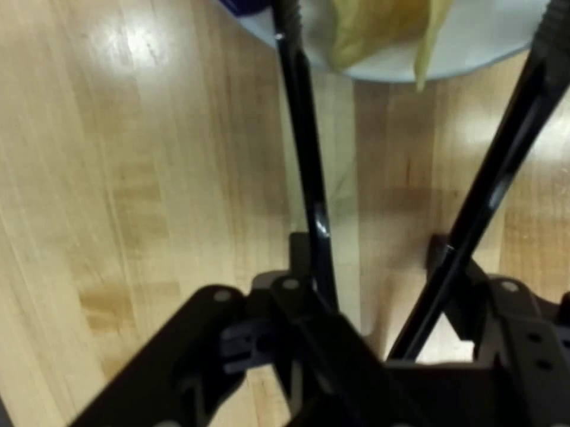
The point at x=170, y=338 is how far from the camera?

10 cm or so.

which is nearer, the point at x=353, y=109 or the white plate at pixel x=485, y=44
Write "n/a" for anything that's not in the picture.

The white plate at pixel x=485, y=44 is closest.

